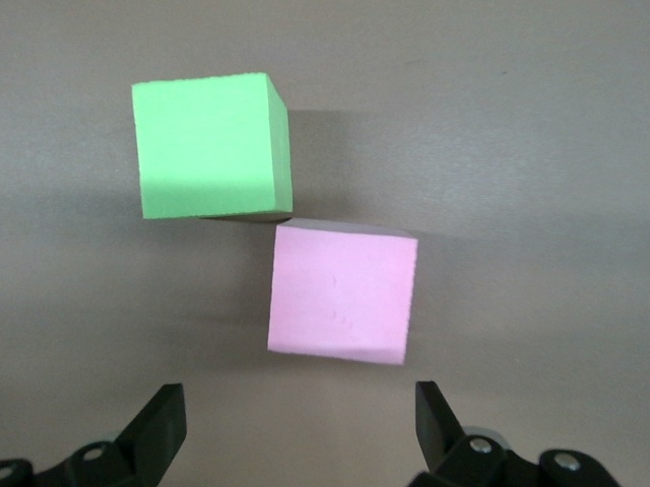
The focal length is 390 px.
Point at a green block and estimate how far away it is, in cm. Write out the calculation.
Position in the image: (210, 134)
Edges: (208, 78), (217, 215)
Size in the image = sqrt((217 - 208)^2 + (215 - 78)^2) = 137 px
Actual size: about 6.0 cm
Distance from the camera = focal length * actual size / size in the image = 390 * 6.0 / 137 = 17.1 cm
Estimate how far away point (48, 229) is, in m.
0.237
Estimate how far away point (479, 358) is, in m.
0.238
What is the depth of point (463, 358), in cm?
23.9
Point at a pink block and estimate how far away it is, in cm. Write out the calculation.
Position in the image: (341, 294)
Edges: (273, 283), (410, 298)
Size in the image = sqrt((410 - 273)^2 + (298 - 283)^2) = 138 px
Actual size: about 6.1 cm
Distance from the camera = focal length * actual size / size in the image = 390 * 6.1 / 138 = 17.2 cm
